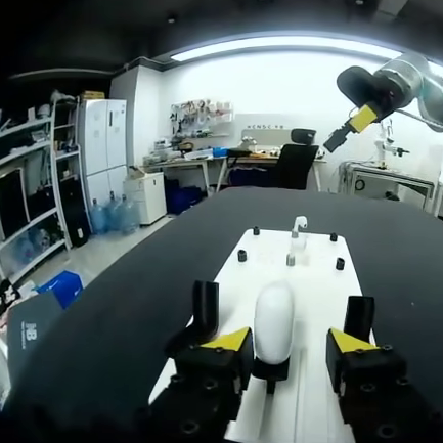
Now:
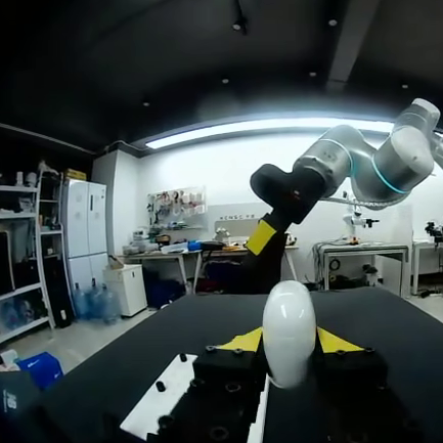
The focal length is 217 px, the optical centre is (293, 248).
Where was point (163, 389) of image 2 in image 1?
[244, 259]
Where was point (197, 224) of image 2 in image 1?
[223, 132]
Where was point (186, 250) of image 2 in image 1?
[211, 156]
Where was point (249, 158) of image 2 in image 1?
[283, 70]
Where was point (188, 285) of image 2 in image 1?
[211, 191]
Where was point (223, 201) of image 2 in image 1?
[252, 110]
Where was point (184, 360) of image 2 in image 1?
[257, 233]
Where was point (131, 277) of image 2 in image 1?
[152, 185]
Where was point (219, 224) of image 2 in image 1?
[246, 133]
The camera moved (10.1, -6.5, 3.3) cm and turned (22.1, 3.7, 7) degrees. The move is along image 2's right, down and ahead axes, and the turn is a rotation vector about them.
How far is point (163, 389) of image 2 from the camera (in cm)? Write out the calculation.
Same point in image 1: (244, 259)
Lens distortion: too large to triangulate
Depth by eye ≈ 19.7 cm
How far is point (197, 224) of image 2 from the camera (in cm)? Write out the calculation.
Same point in image 1: (223, 132)
Lens distortion: too large to triangulate
Depth by eye ≈ 306.0 cm
